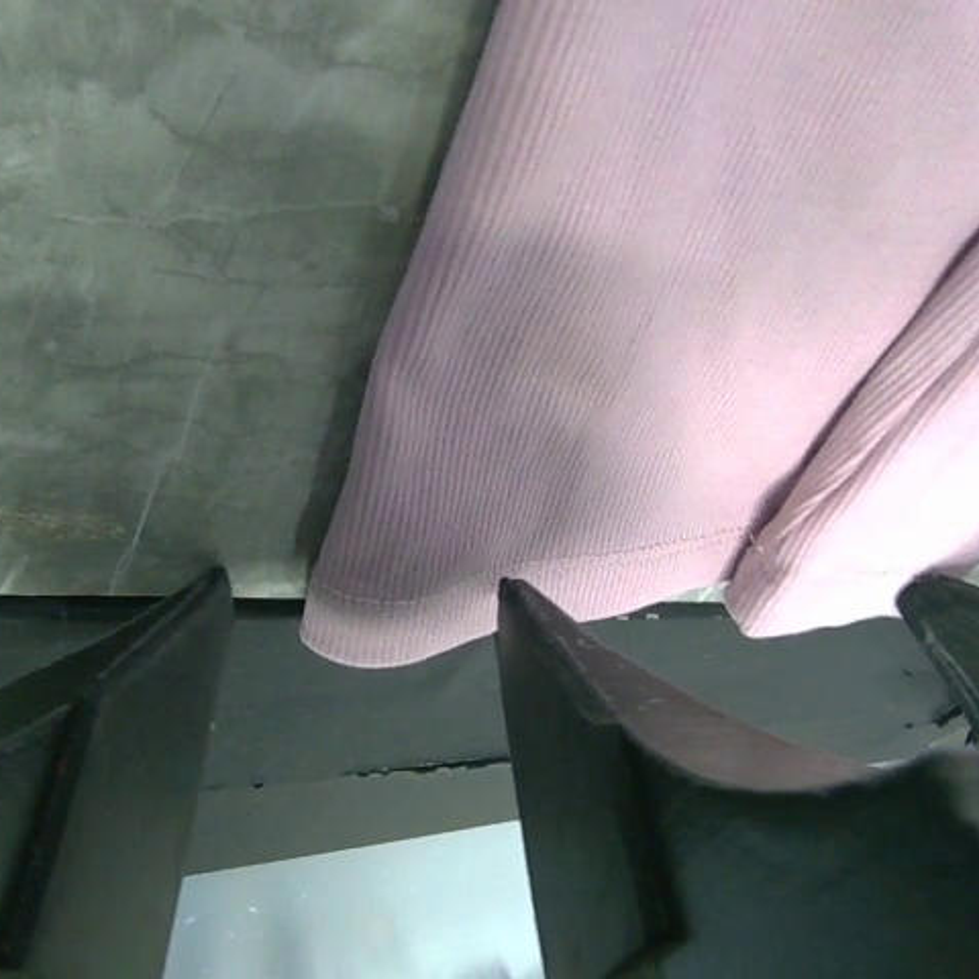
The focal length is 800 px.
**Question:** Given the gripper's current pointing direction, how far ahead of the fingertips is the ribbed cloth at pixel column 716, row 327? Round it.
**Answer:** 3 cm

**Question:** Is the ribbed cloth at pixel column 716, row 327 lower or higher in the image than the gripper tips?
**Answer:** Higher

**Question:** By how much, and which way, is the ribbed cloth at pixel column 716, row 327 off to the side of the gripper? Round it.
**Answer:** Right 6 cm

